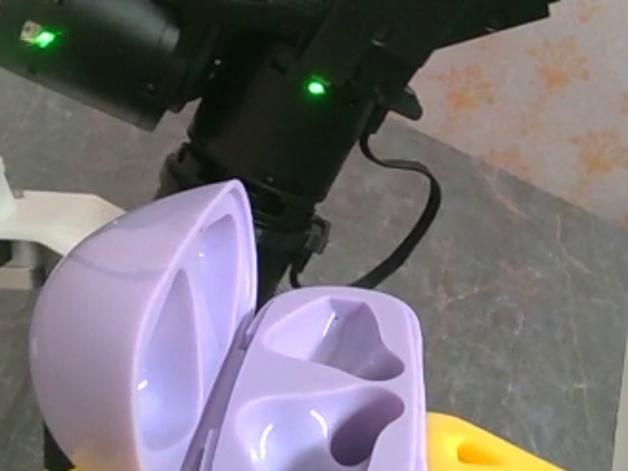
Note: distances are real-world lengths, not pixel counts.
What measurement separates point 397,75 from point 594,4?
0.509m

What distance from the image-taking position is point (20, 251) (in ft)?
0.899

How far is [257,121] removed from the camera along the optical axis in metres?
0.240

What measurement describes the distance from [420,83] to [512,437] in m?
0.398

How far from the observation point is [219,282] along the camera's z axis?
0.295 feet

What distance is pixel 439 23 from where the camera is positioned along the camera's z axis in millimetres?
203

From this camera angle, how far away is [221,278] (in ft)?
0.297

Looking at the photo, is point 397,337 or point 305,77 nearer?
point 397,337

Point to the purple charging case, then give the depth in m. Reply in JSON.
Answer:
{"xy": [313, 452], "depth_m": 0.076}

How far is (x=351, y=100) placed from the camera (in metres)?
0.230

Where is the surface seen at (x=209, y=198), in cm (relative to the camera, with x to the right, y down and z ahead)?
(-1.2, -0.4, 8.4)

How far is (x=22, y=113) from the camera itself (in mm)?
571

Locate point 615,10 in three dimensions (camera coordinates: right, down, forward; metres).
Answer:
(0.262, -0.196, 0.644)

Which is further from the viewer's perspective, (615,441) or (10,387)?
(615,441)

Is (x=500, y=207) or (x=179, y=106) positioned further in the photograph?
(x=500, y=207)

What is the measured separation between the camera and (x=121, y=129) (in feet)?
1.939

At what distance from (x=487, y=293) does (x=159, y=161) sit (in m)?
0.265

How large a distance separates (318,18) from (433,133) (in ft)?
1.899
